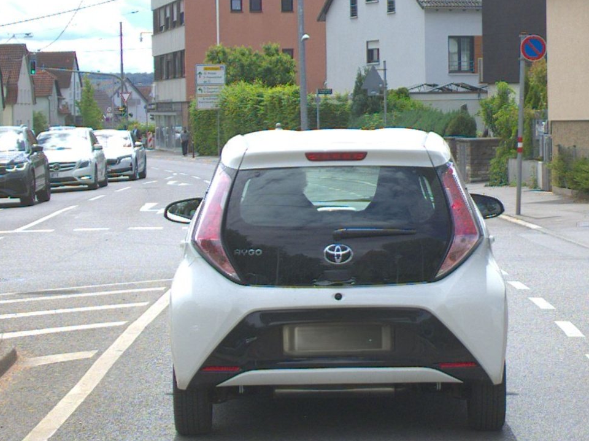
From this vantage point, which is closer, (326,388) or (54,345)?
(326,388)

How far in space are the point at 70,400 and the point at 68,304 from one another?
5984 millimetres

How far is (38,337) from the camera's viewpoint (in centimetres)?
1441

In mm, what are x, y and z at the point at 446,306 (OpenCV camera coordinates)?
(683, 385, 9447)

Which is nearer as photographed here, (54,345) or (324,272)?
(324,272)

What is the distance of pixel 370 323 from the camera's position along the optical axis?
9386mm

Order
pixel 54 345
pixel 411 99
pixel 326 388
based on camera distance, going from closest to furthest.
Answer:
1. pixel 326 388
2. pixel 54 345
3. pixel 411 99

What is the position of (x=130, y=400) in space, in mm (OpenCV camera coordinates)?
(-901, 979, 11579)

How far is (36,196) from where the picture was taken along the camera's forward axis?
137 ft

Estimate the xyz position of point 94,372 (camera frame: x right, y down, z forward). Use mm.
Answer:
(-1200, 908, 12674)

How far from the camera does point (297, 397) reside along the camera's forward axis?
9447 mm

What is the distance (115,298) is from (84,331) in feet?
10.5

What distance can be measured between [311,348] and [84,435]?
143 centimetres

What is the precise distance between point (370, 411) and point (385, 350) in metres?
0.30

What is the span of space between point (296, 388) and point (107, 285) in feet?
35.2

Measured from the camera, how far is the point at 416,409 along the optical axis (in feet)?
32.0

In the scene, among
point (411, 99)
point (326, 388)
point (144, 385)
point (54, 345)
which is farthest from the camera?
point (411, 99)

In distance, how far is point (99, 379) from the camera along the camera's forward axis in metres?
12.4

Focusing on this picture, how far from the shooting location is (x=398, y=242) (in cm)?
951

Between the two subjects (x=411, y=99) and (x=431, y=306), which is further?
(x=411, y=99)

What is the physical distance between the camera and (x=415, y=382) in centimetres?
945

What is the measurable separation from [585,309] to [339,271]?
7.66 m

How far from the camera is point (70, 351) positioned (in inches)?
535
